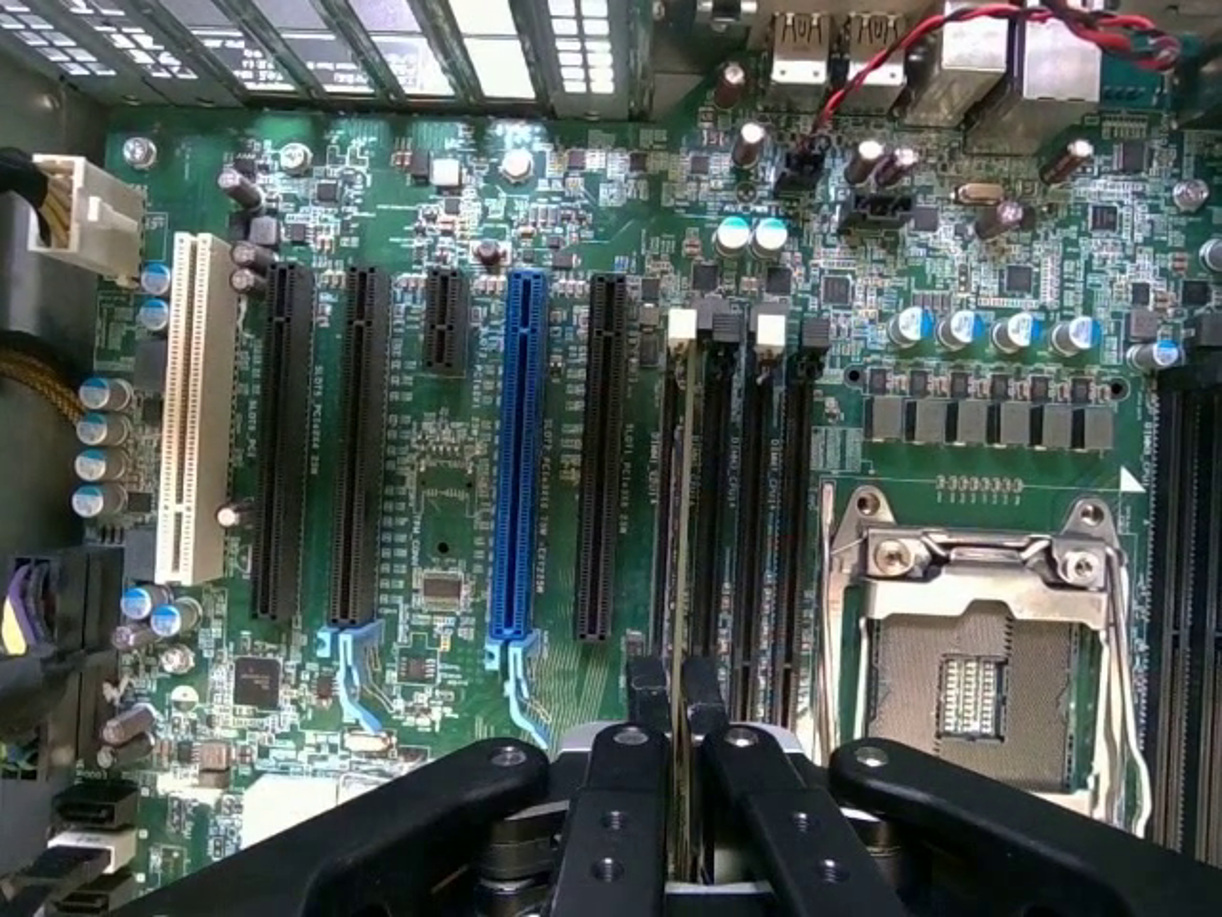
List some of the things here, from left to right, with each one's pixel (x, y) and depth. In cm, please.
white power connector: [107, 214], 17.8 cm
green computer motherboard: [942, 331], 18.6 cm

